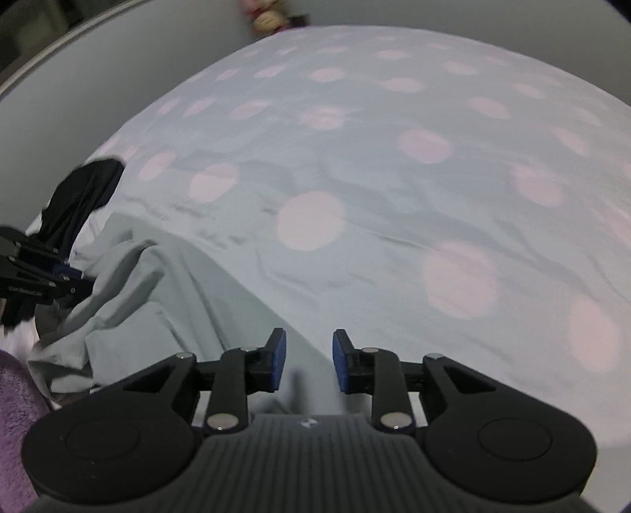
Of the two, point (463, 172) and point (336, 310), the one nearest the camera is point (336, 310).
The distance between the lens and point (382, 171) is 30.8 cm.
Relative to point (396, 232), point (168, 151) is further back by 17.0 cm.
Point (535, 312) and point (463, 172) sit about 17.5 cm from each other.
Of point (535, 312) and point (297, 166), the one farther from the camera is point (297, 166).
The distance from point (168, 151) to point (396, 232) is 40.2 cm.
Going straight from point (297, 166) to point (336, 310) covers 19.0 cm.
